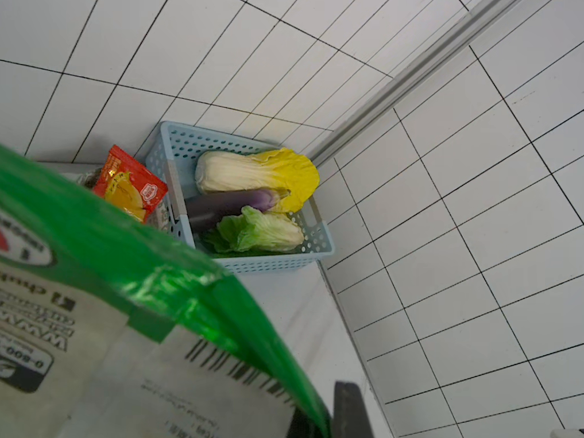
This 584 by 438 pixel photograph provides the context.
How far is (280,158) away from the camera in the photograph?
672 mm

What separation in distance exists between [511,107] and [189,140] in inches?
21.00

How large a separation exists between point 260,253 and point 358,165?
308 mm

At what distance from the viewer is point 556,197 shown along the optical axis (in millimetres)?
594

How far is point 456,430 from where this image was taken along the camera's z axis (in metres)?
0.70

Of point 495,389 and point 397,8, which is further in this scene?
point 495,389

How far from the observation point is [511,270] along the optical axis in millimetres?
638

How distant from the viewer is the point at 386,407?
77.7 cm

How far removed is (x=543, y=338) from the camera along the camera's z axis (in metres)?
0.61

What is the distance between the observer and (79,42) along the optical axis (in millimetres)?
400

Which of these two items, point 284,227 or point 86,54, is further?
point 284,227

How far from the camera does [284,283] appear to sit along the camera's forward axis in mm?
720

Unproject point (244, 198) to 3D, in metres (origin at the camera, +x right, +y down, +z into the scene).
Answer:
(-0.074, -0.033, 0.619)

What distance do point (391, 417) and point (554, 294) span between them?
368 millimetres

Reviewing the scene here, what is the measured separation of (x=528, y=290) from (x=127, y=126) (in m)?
0.66

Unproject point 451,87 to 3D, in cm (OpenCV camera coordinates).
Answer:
(29.4, -22.8, 68.7)

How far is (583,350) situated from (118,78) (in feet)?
2.43

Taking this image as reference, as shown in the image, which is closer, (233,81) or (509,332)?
(233,81)

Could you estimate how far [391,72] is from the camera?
0.73 meters

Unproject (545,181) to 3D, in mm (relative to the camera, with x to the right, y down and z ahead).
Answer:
(405, -58, 602)

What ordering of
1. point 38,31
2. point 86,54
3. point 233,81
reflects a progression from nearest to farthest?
point 38,31, point 86,54, point 233,81

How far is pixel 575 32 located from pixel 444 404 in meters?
0.62

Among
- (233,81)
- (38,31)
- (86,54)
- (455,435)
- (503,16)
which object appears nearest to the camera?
(38,31)
